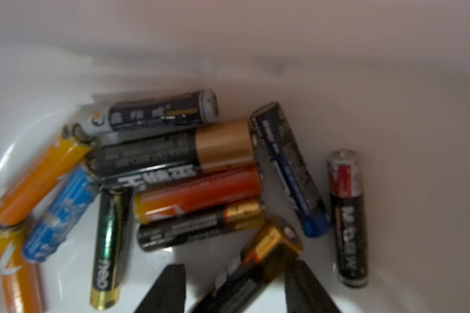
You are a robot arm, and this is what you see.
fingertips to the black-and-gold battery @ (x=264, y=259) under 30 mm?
Yep.
